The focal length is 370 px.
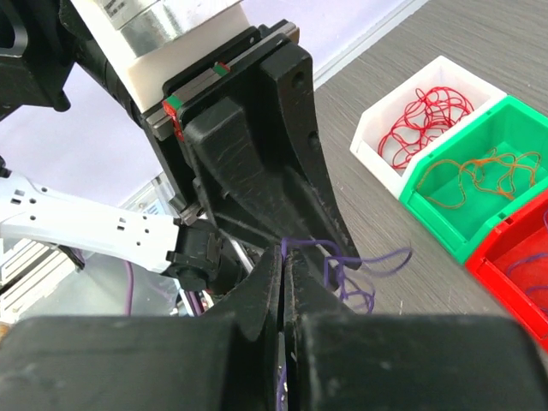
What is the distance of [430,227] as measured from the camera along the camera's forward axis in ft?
1.502

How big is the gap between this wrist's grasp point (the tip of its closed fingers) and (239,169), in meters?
0.040

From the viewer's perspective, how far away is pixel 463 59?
23.59 inches

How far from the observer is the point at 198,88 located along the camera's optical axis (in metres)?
0.143

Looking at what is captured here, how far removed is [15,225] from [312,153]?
35.8cm

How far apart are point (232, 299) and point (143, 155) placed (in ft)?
2.326

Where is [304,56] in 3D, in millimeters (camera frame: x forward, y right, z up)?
(152, 13, 61)

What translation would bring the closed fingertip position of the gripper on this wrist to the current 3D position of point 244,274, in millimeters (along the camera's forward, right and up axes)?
(426, -48, -87)

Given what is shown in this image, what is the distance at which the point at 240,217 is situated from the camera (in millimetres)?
201

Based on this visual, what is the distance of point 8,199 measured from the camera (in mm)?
390

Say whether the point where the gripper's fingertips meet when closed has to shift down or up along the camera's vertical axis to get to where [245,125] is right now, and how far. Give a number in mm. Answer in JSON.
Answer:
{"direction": "up", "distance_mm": 51}

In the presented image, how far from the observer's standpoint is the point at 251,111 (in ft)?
0.528

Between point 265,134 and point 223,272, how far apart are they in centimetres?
38.8

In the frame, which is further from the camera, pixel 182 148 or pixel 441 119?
pixel 441 119

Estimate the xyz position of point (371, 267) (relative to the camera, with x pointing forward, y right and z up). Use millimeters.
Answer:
(502, 134, -85)

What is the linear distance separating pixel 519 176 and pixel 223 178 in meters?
0.463

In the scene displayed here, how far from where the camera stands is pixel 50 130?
0.627 meters

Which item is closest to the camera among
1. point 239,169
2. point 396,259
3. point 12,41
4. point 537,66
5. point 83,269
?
point 239,169

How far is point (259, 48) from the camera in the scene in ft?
0.495

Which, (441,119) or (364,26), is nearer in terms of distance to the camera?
(441,119)

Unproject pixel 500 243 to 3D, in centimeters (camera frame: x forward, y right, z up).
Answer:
(39.7, 25.1, -4.2)

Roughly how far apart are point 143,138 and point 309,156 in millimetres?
612

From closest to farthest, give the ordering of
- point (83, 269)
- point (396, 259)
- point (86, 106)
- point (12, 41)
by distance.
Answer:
point (12, 41), point (396, 259), point (86, 106), point (83, 269)

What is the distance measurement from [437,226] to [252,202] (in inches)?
13.90

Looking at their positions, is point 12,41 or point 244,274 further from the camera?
point 244,274

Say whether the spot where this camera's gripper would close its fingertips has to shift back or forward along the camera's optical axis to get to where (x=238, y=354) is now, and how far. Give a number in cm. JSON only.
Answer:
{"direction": "back", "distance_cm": 10.5}

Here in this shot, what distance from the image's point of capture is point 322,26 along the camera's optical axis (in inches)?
29.18
